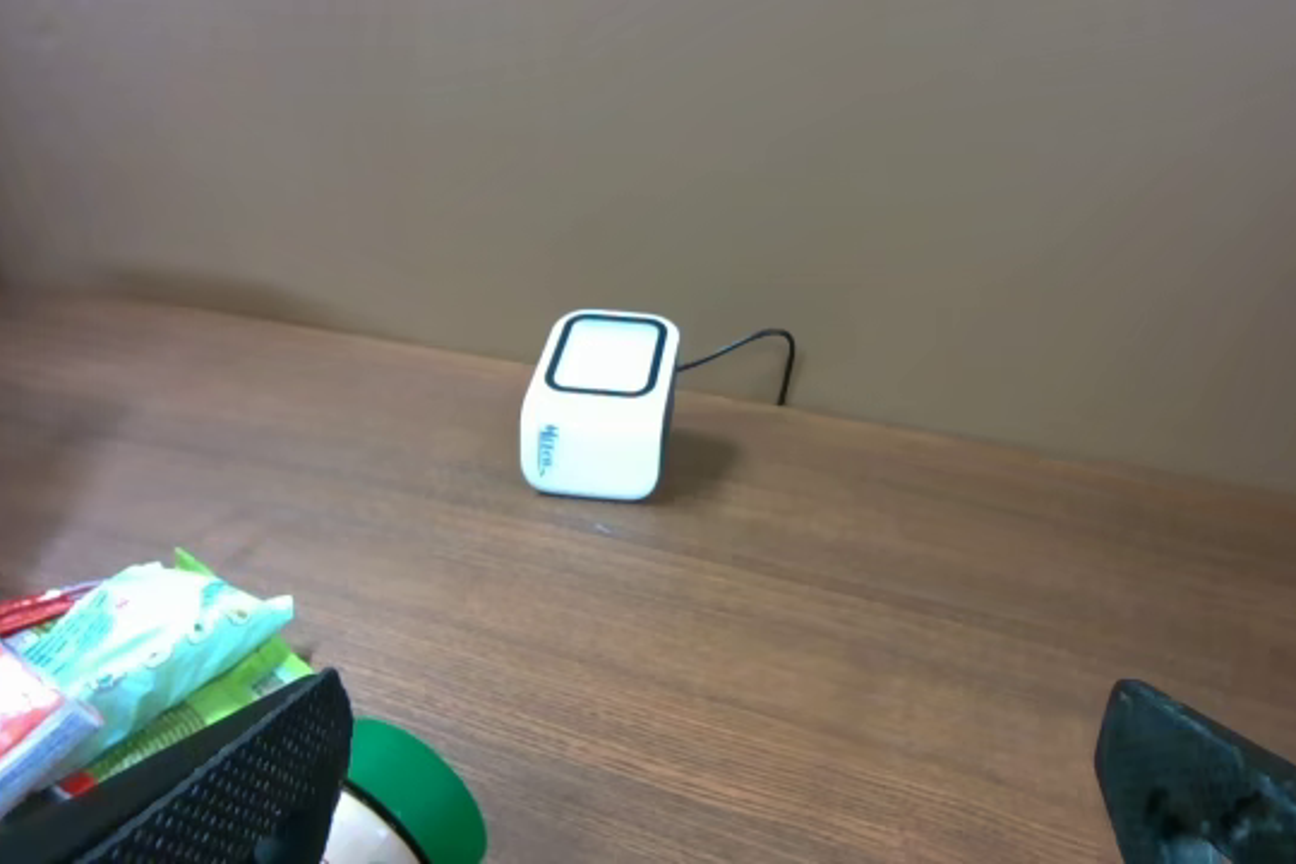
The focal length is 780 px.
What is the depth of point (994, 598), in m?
0.430
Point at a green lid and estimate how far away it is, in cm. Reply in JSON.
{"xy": [404, 778], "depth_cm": 22.9}
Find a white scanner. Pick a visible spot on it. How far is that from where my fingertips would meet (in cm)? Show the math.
Where the fingertips would meet: pixel (723, 715), depth ≈ 9.5 cm
White scanner: pixel (596, 416), depth ≈ 47.9 cm
Forward = object depth - fingertip depth = 47.9 - 9.5 = 38.4 cm
Right of the fingertips ≈ -7.9 cm
Down from the fingertips ≈ -4.3 cm
Total distance = sqrt(forward^2 + right^2 + down^2) = sqrt(38.4^2 + (-7.9)^2 + (-4.3)^2) = 39.4 cm
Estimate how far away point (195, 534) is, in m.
0.438
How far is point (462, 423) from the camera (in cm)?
58.5
